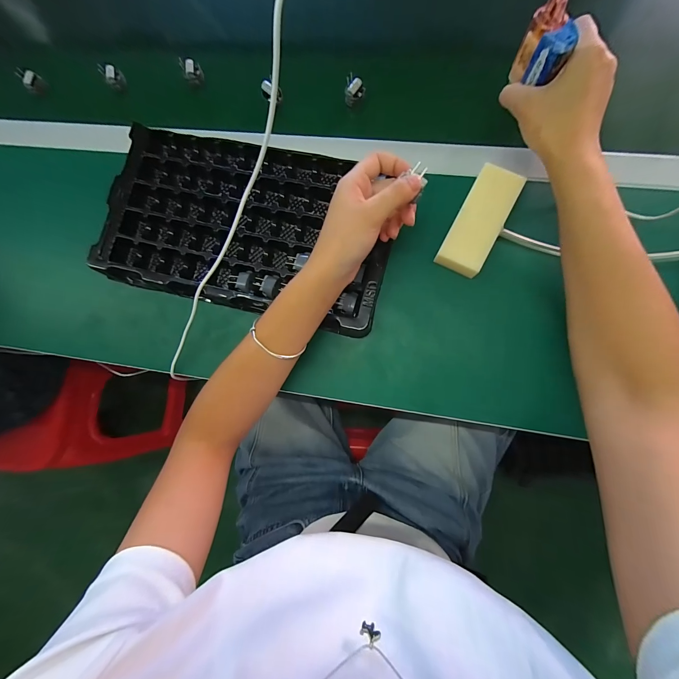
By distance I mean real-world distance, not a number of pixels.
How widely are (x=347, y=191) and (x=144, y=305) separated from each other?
300 mm

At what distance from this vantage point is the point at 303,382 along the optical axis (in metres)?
0.356

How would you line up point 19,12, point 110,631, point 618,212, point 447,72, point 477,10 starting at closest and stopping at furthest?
point 110,631 < point 618,212 < point 477,10 < point 447,72 < point 19,12

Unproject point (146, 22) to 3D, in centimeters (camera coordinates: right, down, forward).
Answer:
(-77.9, -127.7, 117.6)

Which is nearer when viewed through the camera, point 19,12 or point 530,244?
point 530,244

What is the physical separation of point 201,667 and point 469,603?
0.183m

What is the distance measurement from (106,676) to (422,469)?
41.3 cm

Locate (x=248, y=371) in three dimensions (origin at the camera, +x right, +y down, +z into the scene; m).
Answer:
(-0.092, 0.031, 0.298)

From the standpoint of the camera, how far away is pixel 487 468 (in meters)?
0.498

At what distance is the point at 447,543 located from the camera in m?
0.447

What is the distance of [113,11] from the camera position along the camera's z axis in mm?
1120

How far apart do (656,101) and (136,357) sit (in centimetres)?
101.9

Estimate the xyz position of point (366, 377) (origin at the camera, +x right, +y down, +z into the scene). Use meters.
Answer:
(0.032, 0.045, 0.362)

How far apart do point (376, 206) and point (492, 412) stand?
0.806 ft

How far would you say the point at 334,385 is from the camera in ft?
1.187

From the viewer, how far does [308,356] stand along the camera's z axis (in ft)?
1.179

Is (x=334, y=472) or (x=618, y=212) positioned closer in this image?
(x=618, y=212)

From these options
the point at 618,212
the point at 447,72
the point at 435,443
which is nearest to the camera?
the point at 618,212

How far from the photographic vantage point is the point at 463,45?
0.723 metres

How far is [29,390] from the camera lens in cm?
58.3

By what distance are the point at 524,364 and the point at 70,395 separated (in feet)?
2.913

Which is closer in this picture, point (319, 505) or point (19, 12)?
point (319, 505)

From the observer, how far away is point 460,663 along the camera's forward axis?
0.630ft
